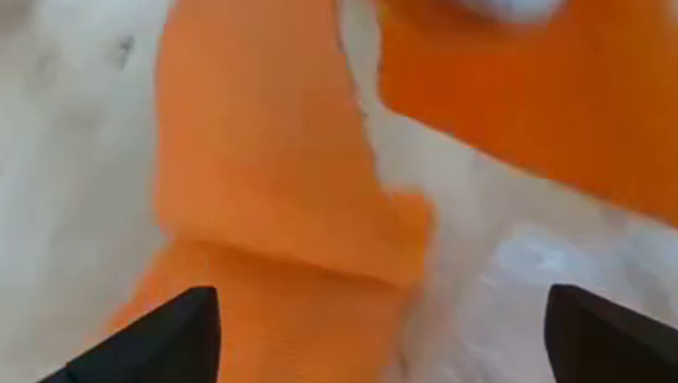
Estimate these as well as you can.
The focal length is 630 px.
Prompt: I'm wondering how far point (8, 310) is from point (100, 123). Answer in centimeters. A rough figure will do. Don't use digits.
Response: Twelve centimetres.

Prompt: By what amount is point (100, 123) deeper than point (381, 339), in centimeters? A rough figure will do. Don't use digits.
Response: Twelve centimetres.

Prompt: What distance separates point (8, 310) from the camera, in centimeters? A rough figure will do. Don't use digits.
Response: Twenty-four centimetres.

Prompt: Give the 3D distance separating point (18, 267) and point (381, 339). Answer in centimeters. A rough figure will do. Don't use digits.
Response: Fifteen centimetres.

